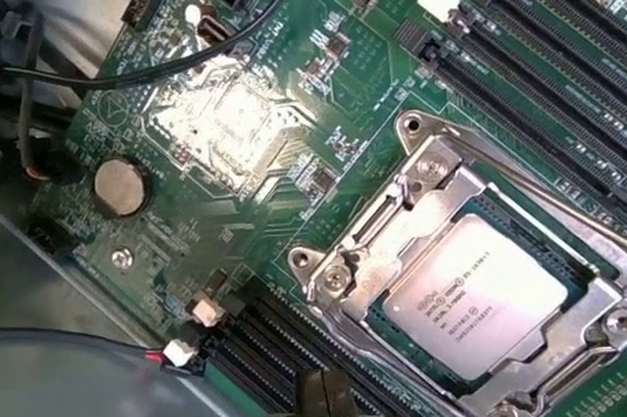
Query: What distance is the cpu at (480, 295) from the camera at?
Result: The cpu at (480, 295) sits about 16.1 cm away.
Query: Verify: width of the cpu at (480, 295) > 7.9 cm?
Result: no
